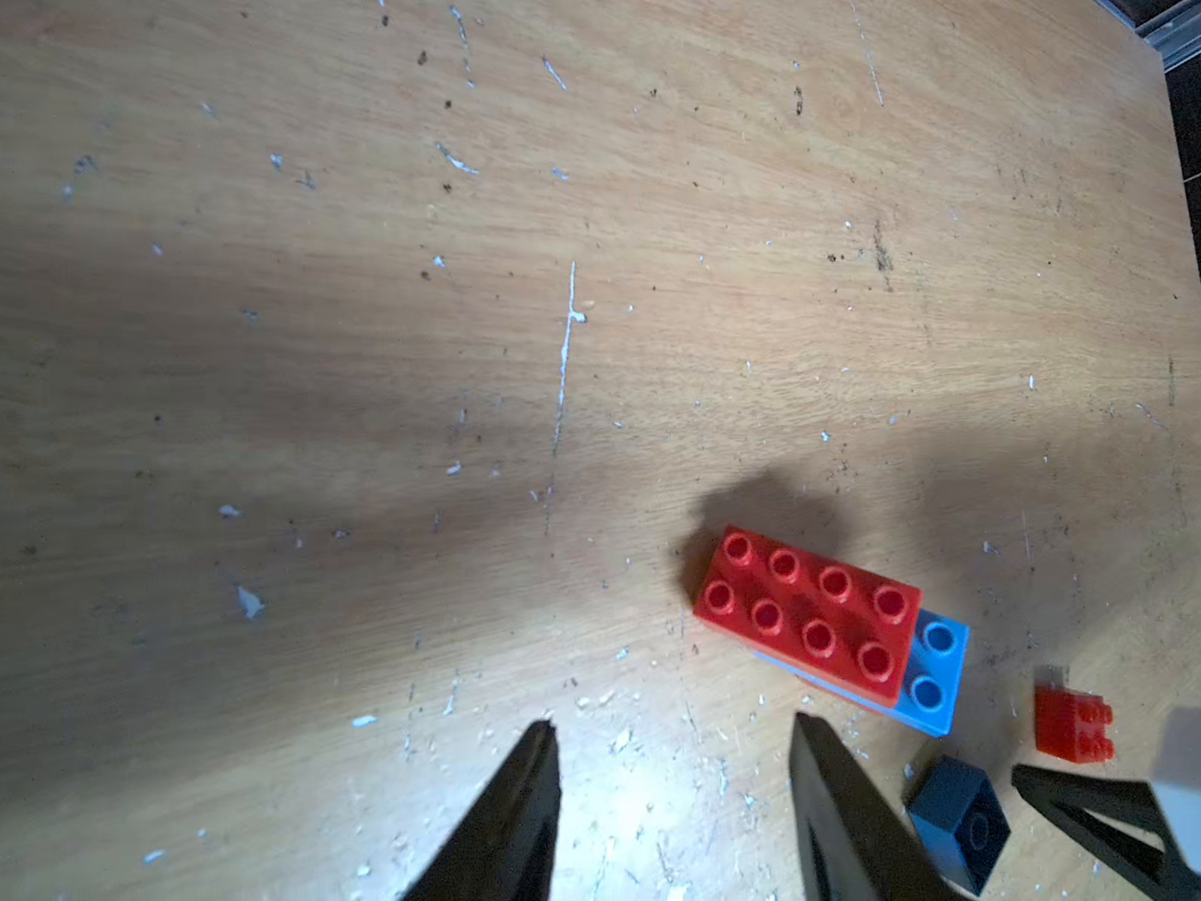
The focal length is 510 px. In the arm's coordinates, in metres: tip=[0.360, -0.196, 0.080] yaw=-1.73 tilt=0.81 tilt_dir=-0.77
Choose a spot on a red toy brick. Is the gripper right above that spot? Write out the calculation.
Red toy brick: at (810, 616)
Spot straight below the gripper: (548, 668)
Error right in the picture ≈ 0.068 m
Error up in the picture ≈ 0.014 m
Picture right, in the arm's axes = (cos(yaw), sin(yaw)) = (cos(-1.73), sin(-1.73)) = (-0.159, -0.987)
Picture up, in the arm's axes = (-sin(yaw), cos(yaw)) = (0.987, -0.159)
Move = error right · picture right + error up · picture up = 0.068 · (-0.159, -0.987) + 0.014 · (0.987, -0.159) = (0.003, -0.069) m
Goal = tip + move = (0.360, -0.196) + (0.003, -0.069) = (0.363, -0.265) m
Length of the move = √(0.003² + (-0.069)²) = 0.069 m
Lined up (within 0.02 m)? 0.069 ≥ 0.02, so no
